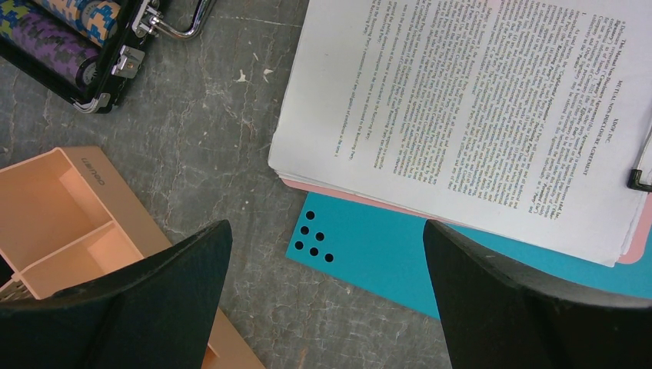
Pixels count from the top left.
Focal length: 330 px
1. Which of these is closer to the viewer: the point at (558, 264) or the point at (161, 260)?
The point at (161, 260) is the nearer one.
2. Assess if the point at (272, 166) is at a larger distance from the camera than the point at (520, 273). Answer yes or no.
yes
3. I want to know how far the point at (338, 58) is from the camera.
About 11.1 inches.
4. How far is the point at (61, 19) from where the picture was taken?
The camera is 11.2 inches from the point at (61, 19).
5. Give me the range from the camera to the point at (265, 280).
Somewhere near 13.3 inches.
